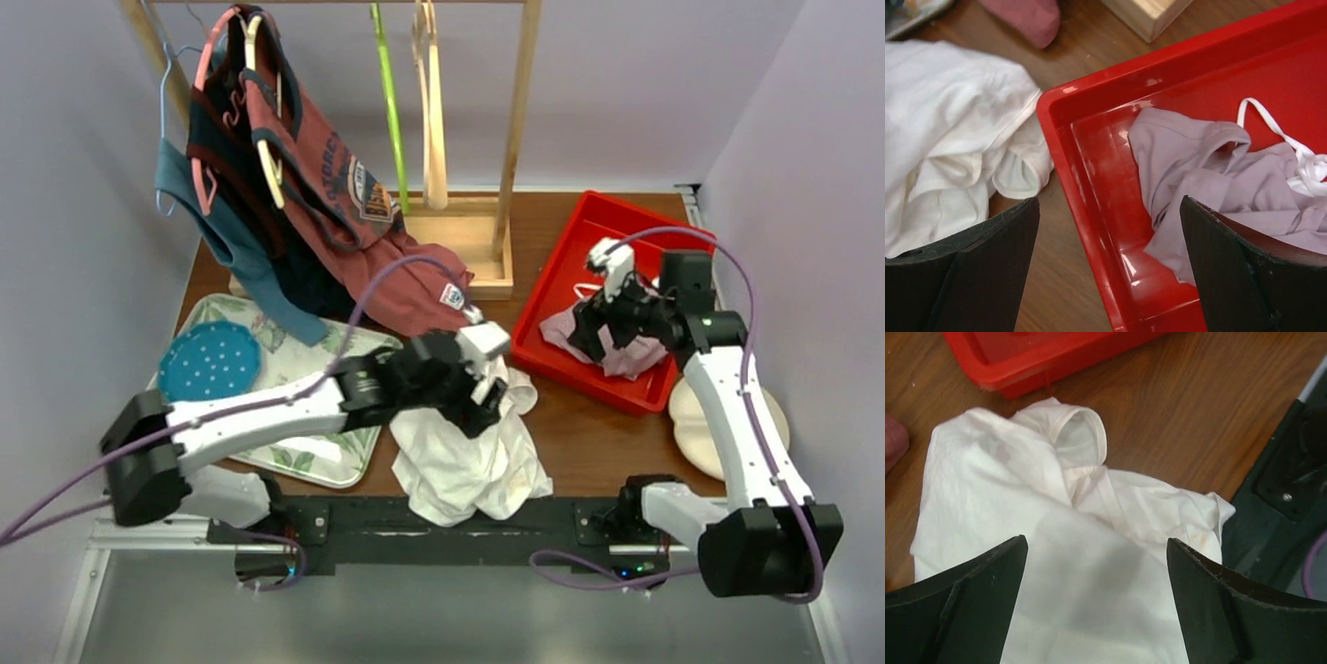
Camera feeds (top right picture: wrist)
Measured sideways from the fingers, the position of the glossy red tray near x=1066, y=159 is 4.1 centimeters left.
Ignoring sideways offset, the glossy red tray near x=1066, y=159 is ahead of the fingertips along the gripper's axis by 8.9 centimeters.
